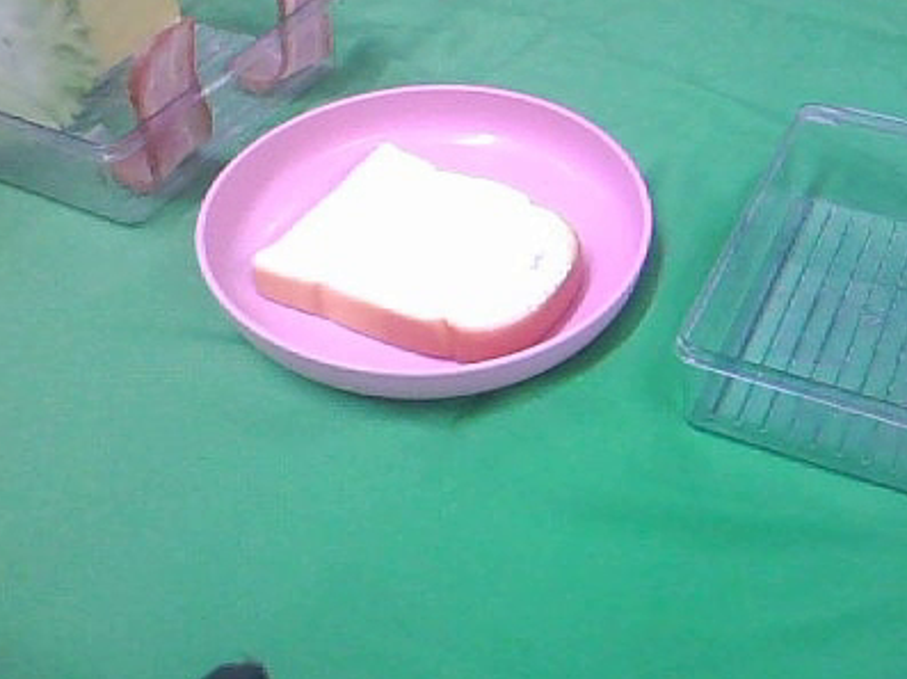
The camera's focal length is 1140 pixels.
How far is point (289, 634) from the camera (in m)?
0.410
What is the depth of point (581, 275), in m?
0.521
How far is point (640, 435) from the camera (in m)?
0.472
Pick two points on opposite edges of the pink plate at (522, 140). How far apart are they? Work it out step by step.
True size ≈ 20.1 cm
Opposite edges: (197, 243), (647, 243)
Size in pixels = 647 - 197 = 450 px
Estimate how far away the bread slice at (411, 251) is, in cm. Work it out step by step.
True size ≈ 12.9 cm
Opposite edges: (306, 215), (569, 306)
Size in pixels = sqrt((569 - 306)^2 + (306 - 215)^2) = 278 px
Depth = focal length * true size / size in pixels = 1140 * 12.9 / 278 = 52.9 cm
